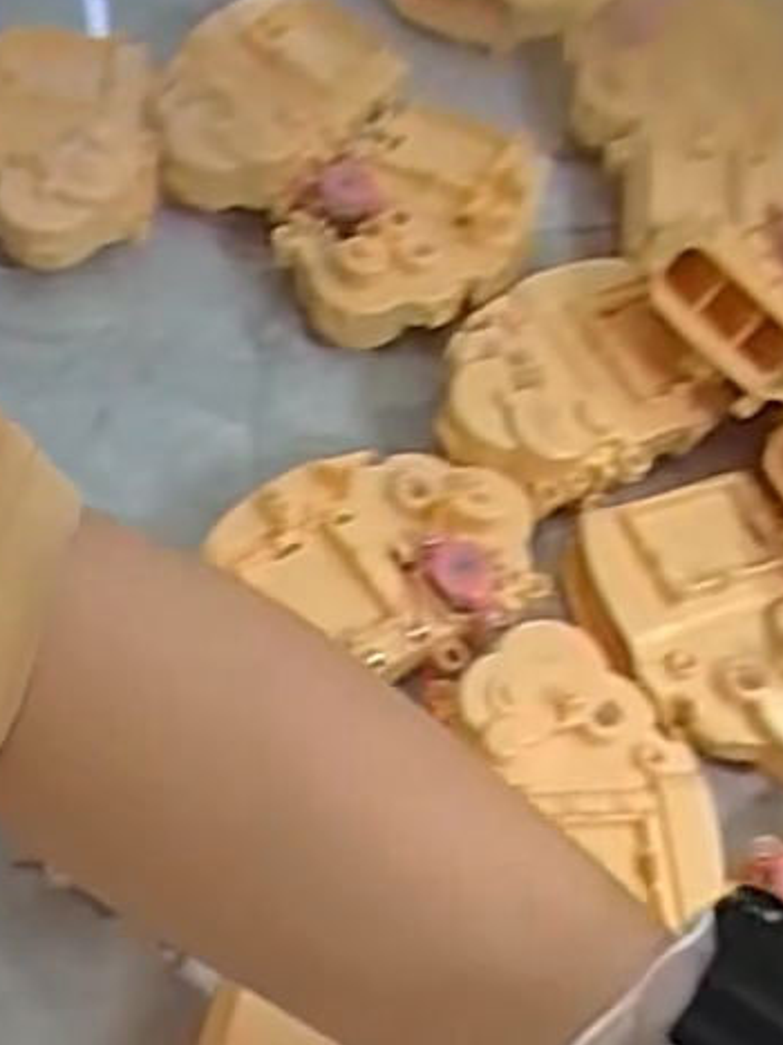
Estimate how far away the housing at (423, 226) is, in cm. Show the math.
Opposite edges: (301, 314), (532, 143)
Actual span ≈ 10.1 cm
Apparent span = √((532 - 301)² + (314 - 143)²) = 287 px
Focal length ≈ 1400 px
Depth = focal length × actual span / apparent span = 1400 × 10.1 / 287 = 49.3 cm
